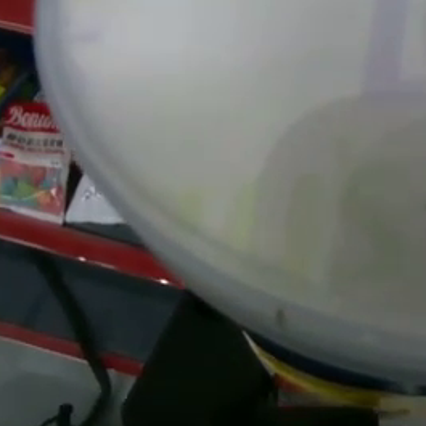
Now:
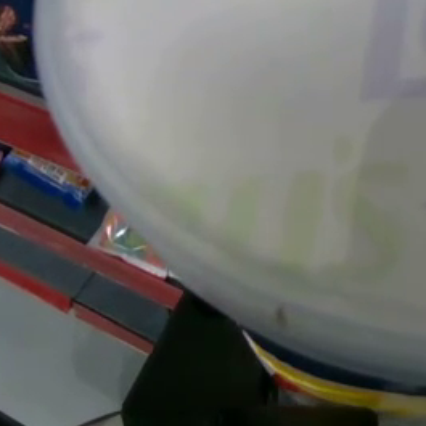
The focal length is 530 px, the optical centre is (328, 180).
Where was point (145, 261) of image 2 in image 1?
[38, 210]
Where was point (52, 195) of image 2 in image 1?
out of view
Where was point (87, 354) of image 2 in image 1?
out of view
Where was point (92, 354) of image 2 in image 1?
out of view
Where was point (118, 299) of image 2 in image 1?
out of view
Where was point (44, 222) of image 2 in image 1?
out of view
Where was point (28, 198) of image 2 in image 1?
out of view
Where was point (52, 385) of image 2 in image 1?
out of view
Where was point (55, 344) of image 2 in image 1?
out of view
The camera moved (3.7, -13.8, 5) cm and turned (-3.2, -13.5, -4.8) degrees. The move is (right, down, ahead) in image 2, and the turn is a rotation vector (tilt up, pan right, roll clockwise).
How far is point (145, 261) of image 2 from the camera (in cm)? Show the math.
Match in image 1: (38, 210)
Lens distortion: small
With the camera's turn undone = (38, 210) rotated by (3.2, 13.5, 4.8) degrees = (184, 162)
Shift in y = 162 − 261 = -99 px
Pixels from centre = 162 − 180 = -18 px
Depth = (focal length × move down − pixels from centre × move ahead) / shift = (530 × (-13.8) − (-18) × 5) / (-99) = (-7314 − (-90)) / (-99) = -7224 / (-99) = 73.0 cm
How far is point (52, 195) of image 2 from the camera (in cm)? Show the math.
Match in image 1: out of view, so can't triangulate
Estimated depth ≈ 78.3 cm
